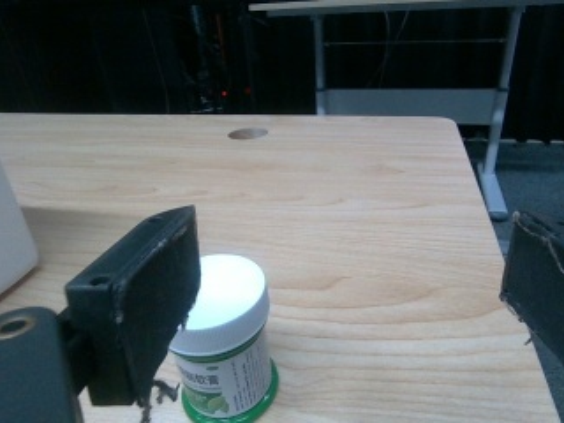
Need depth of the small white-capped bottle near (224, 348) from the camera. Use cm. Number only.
12.7

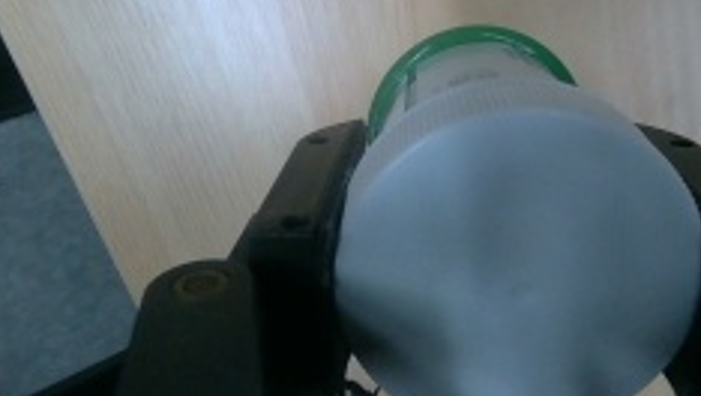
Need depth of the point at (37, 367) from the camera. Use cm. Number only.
103.3

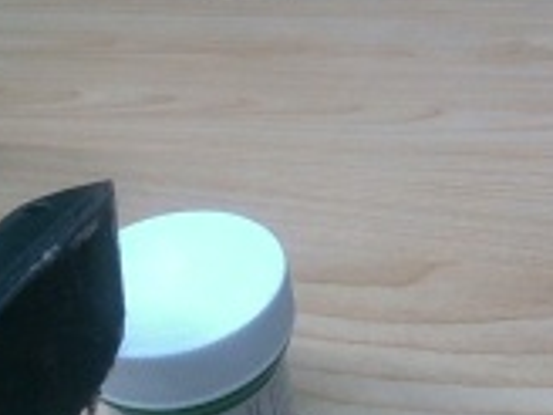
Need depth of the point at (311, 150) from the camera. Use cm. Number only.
27.5

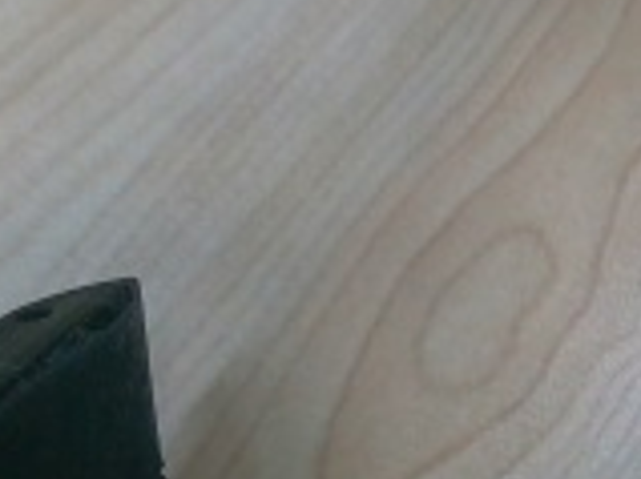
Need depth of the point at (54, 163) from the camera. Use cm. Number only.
12.2

